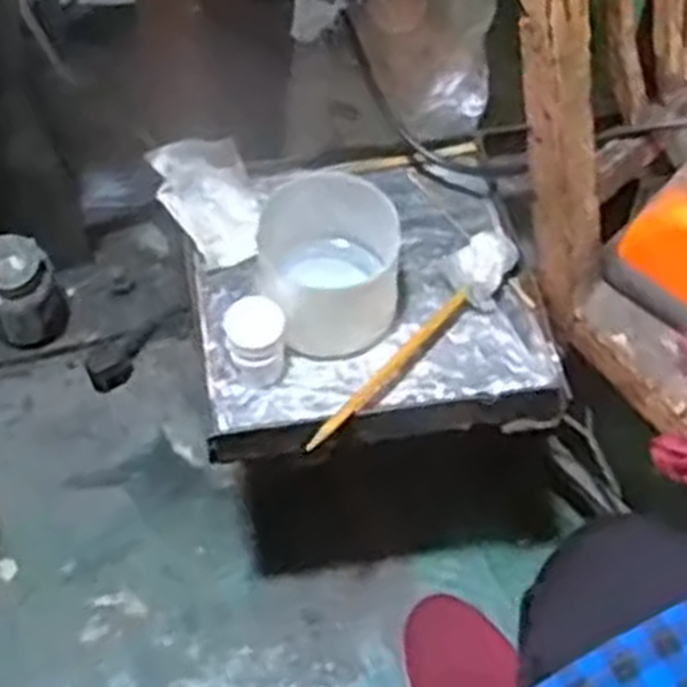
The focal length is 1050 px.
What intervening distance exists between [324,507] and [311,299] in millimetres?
323

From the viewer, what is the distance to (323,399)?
670 mm

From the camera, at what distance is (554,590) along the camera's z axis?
45.5 cm

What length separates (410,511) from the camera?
3.042 ft

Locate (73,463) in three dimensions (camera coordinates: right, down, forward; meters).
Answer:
(-0.241, 0.104, 0.941)

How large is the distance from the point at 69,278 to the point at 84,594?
30.6cm

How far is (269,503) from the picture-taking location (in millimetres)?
916

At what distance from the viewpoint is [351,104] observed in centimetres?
82.5

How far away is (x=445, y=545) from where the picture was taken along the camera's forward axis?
92.7 cm

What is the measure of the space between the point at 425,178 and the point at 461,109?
0.061 m

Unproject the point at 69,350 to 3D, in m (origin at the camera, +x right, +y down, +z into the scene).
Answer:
(-0.261, 0.005, 0.994)

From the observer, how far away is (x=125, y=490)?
36.36 inches

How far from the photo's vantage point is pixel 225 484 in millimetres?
937

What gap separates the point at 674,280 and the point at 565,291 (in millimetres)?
70

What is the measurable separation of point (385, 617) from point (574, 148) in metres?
0.456

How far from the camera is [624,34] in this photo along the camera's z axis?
62.5cm

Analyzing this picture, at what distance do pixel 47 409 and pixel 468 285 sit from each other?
0.457 m

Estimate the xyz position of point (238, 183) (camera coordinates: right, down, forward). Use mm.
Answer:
(-77, -118, 758)
